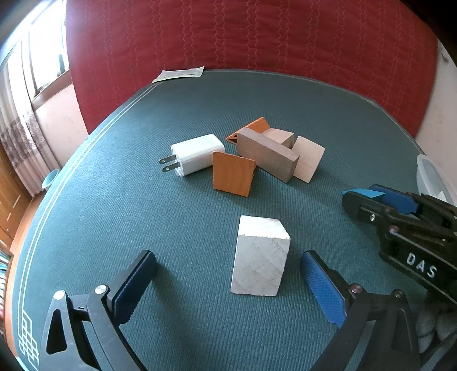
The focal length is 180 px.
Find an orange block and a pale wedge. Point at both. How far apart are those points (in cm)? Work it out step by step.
Orange block: at (234, 177), depth ≈ 13.3 cm
Pale wedge: at (308, 162), depth ≈ 15.2 cm
Difference across the image ≈ 7.3 cm
Depth difference = 15.2 − 13.3 = 1.9 cm
Total distance = √(difference across the image² + depth difference²) = √(7.3² + 1.9²) = 7.5 cm
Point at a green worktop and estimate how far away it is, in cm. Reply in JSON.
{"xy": [114, 199], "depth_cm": 14.5}
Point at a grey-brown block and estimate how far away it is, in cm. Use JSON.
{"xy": [267, 157], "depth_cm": 14.9}
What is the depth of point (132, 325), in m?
0.081
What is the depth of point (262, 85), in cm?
33.1
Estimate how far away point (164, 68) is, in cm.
42.7
